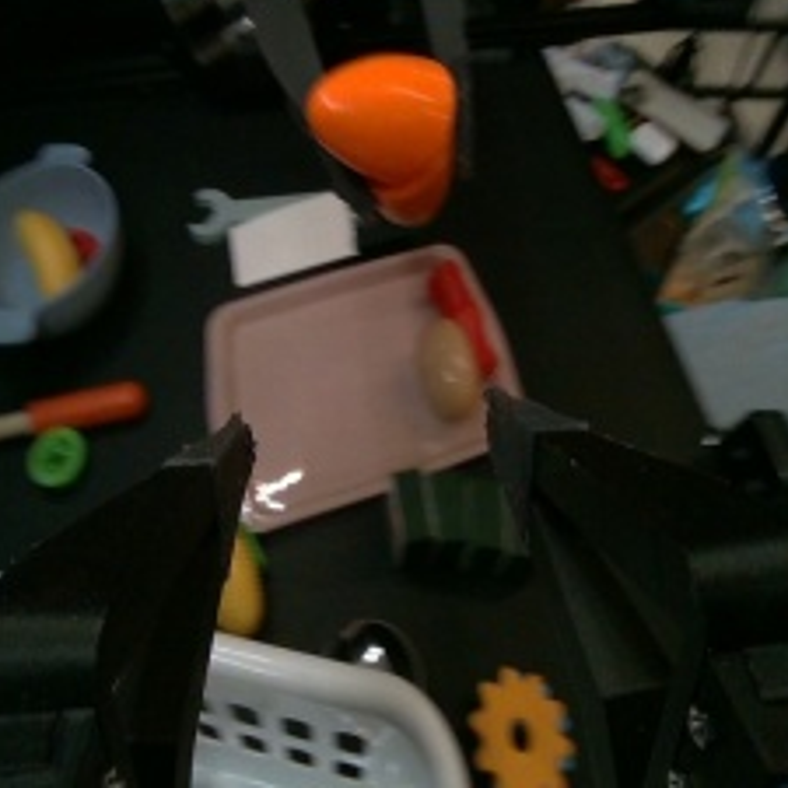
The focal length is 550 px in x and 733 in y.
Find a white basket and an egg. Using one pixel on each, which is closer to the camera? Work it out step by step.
White basket: pixel (271, 719), depth ≈ 25.3 cm
Egg: pixel (450, 372), depth ≈ 38.9 cm
Comparison: 25.3 < 38.9
Closer to the camera: white basket
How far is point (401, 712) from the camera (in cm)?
22.3
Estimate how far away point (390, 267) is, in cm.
46.3
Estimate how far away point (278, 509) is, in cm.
37.6
